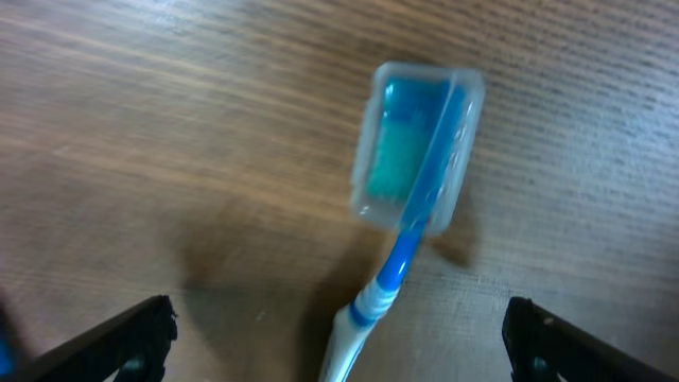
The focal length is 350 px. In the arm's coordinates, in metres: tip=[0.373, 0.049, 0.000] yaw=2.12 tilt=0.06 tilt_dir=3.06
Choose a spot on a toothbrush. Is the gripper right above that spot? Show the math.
Toothbrush: at (357, 317)
Spot straight below the gripper: (335, 284)
Gap right in the picture ≈ 0.006 m
Gap up in the picture ≈ -0.008 m
Picture right, in the arm's axes = (cos(yaw), sin(yaw)) = (cos(2.12), sin(2.12)) = (-0.522, 0.853)
Picture up, in the arm's axes = (-sin(yaw), cos(yaw)) = (-0.853, -0.522)
Move = gap right × picture right + gap up × picture up = 0.006 × (-0.522, 0.853) + (-0.008) × (-0.853, -0.522) = (0.004, 0.009) m
Goal = tip + move = (0.373, 0.049) + (0.004, 0.009) = (0.377, 0.058) m
Distance to move = √(0.004² + 0.009²) = 0.010 m
Lined up (within 0.02 m)? 0.010 < 0.02, so yes
